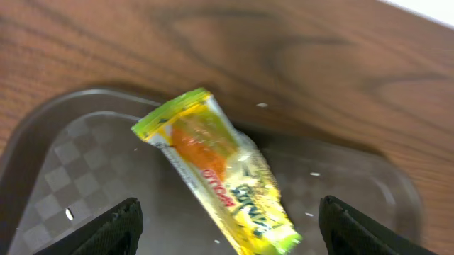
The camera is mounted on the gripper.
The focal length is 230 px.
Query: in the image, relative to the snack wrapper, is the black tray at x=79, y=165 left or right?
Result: left
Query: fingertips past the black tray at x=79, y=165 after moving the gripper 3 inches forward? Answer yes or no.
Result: yes
